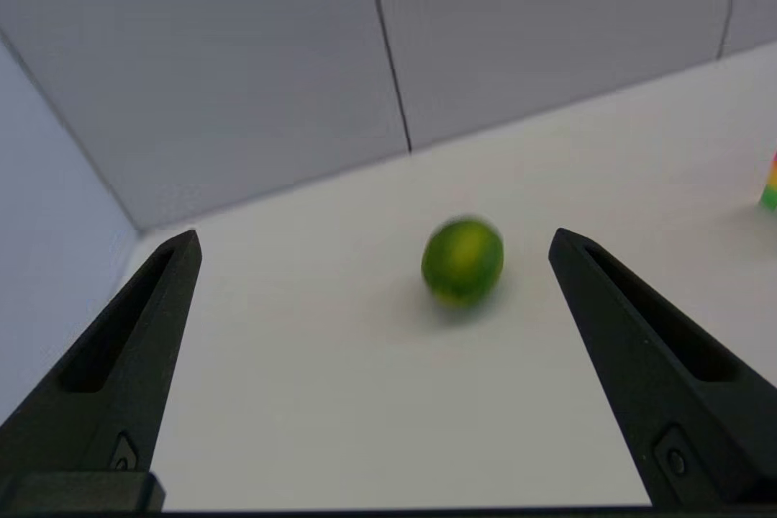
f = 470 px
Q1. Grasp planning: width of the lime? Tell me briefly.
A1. Something like 6.3 cm.

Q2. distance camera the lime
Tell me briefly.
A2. 36.2 cm from the camera.

